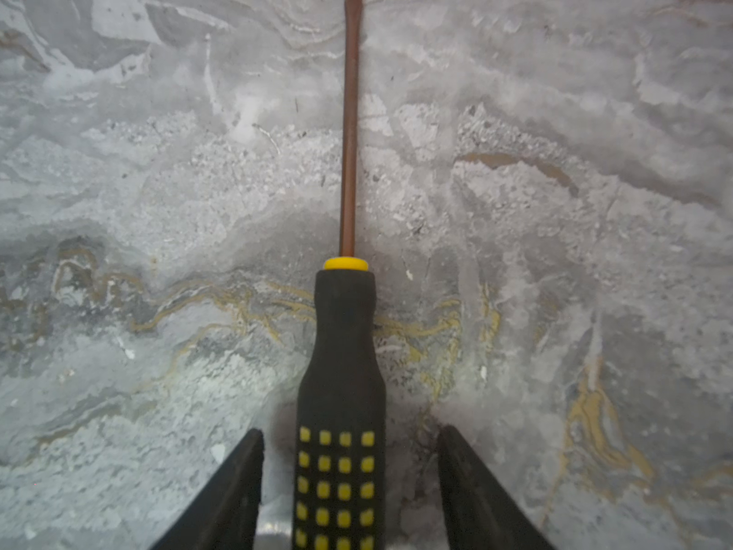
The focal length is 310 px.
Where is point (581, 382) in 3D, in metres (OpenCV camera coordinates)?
(0.065, 0.031, 0.099)

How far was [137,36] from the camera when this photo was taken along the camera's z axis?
115 millimetres

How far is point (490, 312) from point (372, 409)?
48 millimetres

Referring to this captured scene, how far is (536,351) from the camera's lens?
10.0 centimetres

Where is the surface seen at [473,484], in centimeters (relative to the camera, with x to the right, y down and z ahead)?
(2.3, 4.3, 7.0)

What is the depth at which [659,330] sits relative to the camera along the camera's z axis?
0.10 m

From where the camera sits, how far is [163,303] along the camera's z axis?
0.11 meters

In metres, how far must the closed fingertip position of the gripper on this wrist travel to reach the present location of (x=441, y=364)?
0.04

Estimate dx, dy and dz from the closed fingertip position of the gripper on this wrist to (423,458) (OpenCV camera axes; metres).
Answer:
(0.025, 0.006, 0.005)

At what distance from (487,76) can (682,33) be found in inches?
2.40

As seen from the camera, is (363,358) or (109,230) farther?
(109,230)

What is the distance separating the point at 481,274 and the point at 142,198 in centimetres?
12.5

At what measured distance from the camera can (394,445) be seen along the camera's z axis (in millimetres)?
101

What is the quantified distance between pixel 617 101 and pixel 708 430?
0.10 m

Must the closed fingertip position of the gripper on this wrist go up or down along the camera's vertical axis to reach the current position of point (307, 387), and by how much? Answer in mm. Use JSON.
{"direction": "up", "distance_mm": 19}

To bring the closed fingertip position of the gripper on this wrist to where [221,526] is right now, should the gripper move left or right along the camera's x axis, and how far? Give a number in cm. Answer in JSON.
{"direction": "left", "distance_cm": 2.2}

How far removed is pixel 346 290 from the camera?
0.09 metres

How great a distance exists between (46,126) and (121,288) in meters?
0.07

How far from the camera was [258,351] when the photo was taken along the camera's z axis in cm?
10.5

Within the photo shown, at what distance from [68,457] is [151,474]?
0.109 ft

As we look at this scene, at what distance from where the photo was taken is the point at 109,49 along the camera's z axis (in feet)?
0.38

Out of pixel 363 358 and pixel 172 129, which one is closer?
pixel 363 358

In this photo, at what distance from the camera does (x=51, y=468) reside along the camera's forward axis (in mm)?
106

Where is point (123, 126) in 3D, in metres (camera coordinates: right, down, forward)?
(-0.094, -0.054, 0.113)
